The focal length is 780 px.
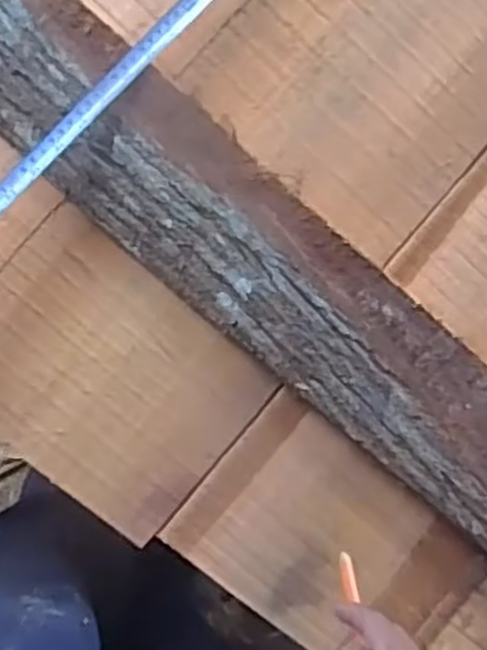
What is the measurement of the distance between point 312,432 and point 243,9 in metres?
0.364

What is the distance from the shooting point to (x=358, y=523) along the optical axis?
2.362 ft

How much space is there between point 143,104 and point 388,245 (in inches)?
9.65

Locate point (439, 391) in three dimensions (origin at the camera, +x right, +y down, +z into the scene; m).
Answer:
(0.166, 0.053, 0.674)

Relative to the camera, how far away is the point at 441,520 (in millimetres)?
731

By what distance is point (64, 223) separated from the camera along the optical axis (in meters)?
0.627

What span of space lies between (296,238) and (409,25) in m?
0.214

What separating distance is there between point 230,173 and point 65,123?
0.132 meters

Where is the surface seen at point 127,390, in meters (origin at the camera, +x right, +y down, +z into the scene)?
(-0.096, 0.051, 0.664)

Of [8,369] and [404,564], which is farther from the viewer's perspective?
[404,564]

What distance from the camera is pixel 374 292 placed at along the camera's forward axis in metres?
0.647

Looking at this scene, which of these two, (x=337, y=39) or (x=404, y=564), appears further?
(x=404, y=564)

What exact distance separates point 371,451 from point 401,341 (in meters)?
0.103

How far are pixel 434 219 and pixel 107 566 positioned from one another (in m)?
0.462

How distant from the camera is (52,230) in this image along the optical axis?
0.628 meters

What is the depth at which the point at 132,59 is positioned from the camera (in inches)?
22.64

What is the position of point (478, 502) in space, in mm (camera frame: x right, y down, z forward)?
(204, 149, 702)

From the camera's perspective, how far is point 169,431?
67.8 centimetres

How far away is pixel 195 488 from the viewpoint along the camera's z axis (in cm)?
69.1

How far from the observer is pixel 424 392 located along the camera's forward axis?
26.47 inches
